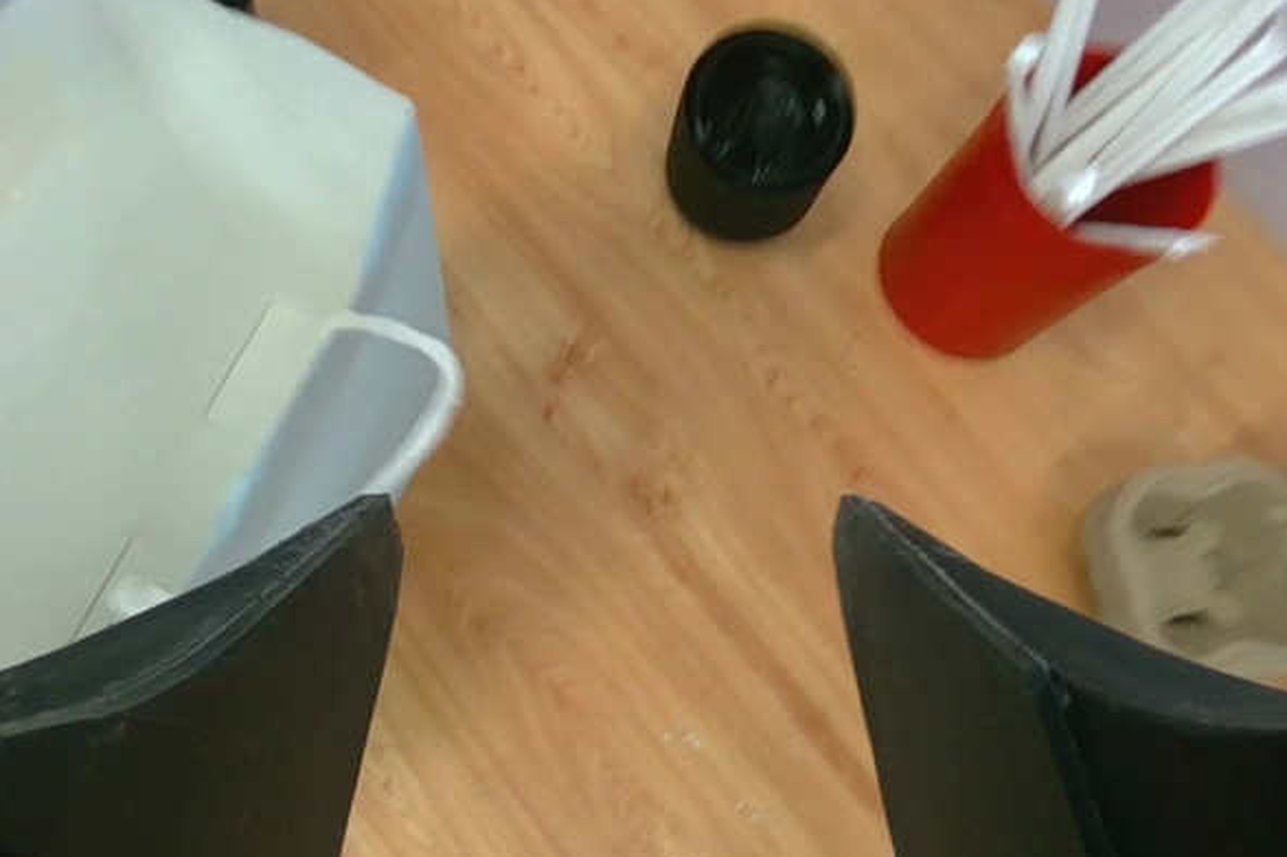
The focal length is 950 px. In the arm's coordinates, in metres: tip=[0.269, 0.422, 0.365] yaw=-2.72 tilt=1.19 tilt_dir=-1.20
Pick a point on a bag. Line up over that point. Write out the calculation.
Bag: pixel (47, 397)
Spot straight below the gripper: (532, 649)
Error right in the image ≈ -0.185 m
Error up in the image ≈ 0.079 m
Image right, in the arm's axes = (cos(yaw), sin(yaw)) = (cos(-2.72), sin(-2.72)) = (-0.912, -0.409)
Image up, in the arm's axes = (-sin(yaw), cos(yaw)) = (0.409, -0.912)
Move = error right · image right + error up · image up = -0.185 · (-0.912, -0.409) + 0.079 · (0.409, -0.912) = (0.201, 0.004) m
New position = tip + move = (0.269, 0.422) + (0.201, 0.004) = (0.470, 0.426) m
Length of the move = √(0.201² + 0.004²) = 0.201 m
Lined up to begin with (within 0.02 m)? 0.201 ≥ 0.02, so no
